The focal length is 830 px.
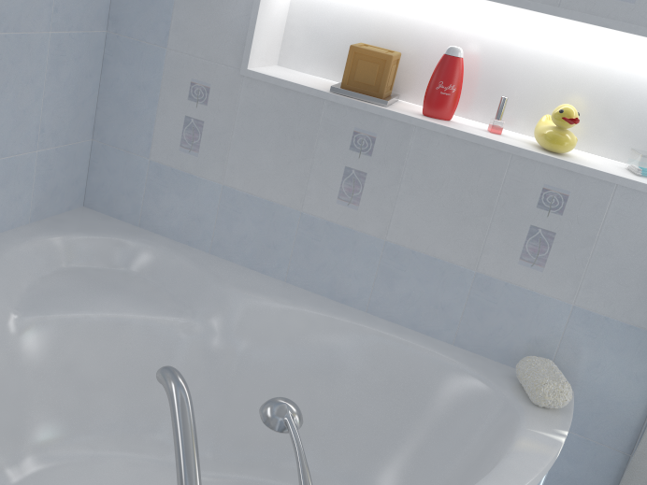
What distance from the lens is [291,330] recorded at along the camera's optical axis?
2.23 m

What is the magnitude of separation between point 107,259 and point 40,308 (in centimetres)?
35

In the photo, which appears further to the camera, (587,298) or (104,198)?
(104,198)

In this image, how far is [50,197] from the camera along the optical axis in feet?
7.94

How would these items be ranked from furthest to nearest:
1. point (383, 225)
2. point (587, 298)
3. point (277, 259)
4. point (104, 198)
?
point (104, 198), point (277, 259), point (383, 225), point (587, 298)

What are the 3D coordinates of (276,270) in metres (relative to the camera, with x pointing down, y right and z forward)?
(0.08, -0.14, 2.39)

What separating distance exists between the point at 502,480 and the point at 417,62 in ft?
3.78

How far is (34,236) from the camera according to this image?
2.29 metres

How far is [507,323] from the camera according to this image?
7.14 feet

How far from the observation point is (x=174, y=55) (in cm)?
234

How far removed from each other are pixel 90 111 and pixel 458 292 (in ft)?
3.96

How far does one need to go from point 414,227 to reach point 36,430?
110 cm

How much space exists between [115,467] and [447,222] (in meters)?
1.06

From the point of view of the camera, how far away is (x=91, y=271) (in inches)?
93.1

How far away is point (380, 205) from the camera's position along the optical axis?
2.23 meters

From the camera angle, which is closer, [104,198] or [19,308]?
[19,308]

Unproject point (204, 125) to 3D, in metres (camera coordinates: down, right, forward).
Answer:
(-0.34, -0.34, 2.36)

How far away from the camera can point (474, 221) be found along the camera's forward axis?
214 cm

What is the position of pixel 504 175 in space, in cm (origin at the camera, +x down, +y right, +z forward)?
(-17, 45, 209)

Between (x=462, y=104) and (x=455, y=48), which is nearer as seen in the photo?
(x=455, y=48)

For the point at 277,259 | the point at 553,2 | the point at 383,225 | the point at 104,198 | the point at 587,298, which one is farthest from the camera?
the point at 104,198

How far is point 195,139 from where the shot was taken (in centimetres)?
239

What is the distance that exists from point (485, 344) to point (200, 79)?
1072mm
